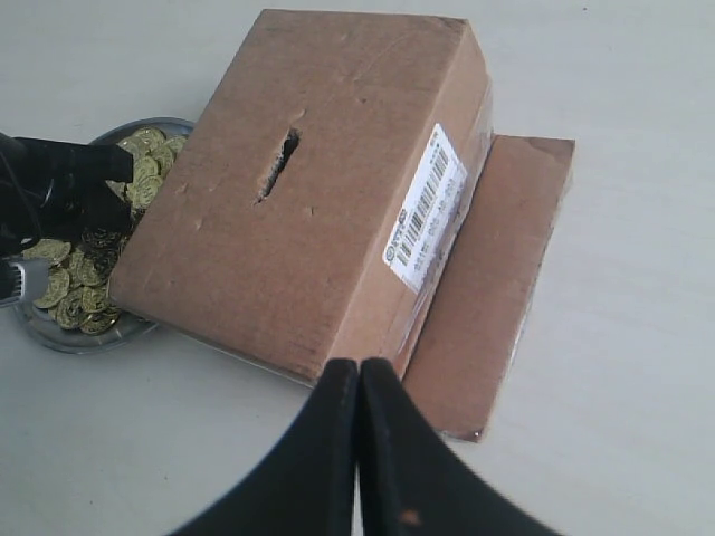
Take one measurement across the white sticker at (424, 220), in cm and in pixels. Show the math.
Physical size ≈ 7.6 cm
Edges: (401, 279), (454, 147)
Apparent size = √((454 − 401)² + (279 − 147)²) = 142 px
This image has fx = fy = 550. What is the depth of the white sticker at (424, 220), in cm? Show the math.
Depth = focal length × physical size / apparent size = 550 × 7.6 / 142 = 29.4 cm
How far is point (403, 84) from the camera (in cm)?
27.5
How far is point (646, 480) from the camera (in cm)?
26.6
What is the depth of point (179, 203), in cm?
29.0
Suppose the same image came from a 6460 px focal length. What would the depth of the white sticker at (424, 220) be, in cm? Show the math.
Depth = focal length × physical size / apparent size = 6460 × 7.6 / 142 = 345.7 cm
